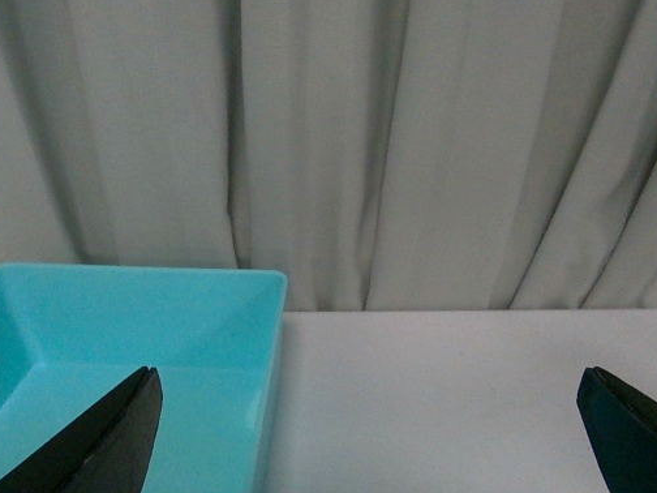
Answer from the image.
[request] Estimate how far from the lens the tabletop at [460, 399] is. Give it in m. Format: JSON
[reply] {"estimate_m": 0.443}
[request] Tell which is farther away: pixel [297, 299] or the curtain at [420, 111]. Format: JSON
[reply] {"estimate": "pixel [297, 299]"}
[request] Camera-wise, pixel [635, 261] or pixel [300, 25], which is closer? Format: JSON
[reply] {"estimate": "pixel [300, 25]"}
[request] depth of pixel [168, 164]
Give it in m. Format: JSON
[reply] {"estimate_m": 0.432}
